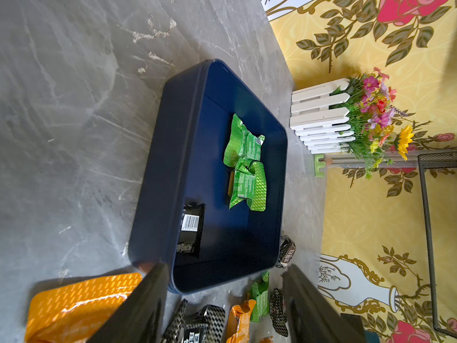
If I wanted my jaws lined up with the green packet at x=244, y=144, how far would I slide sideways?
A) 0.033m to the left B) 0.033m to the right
B) 0.033m to the right
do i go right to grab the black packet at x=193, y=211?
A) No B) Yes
A) No
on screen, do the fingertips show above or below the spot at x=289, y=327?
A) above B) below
A) above
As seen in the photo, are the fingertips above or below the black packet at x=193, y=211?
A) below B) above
A) below
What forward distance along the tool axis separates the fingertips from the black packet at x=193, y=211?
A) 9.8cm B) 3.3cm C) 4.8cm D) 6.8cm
A) 9.8cm
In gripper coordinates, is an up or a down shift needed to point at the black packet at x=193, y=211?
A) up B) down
B) down
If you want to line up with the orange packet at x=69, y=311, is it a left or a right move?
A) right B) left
B) left
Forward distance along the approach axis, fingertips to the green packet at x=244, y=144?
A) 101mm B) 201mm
B) 201mm
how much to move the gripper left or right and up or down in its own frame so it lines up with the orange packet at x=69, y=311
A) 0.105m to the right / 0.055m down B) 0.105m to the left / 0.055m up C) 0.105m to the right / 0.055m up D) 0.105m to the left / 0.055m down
D) 0.105m to the left / 0.055m down
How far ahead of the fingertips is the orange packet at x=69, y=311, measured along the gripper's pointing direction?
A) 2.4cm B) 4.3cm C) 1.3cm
C) 1.3cm
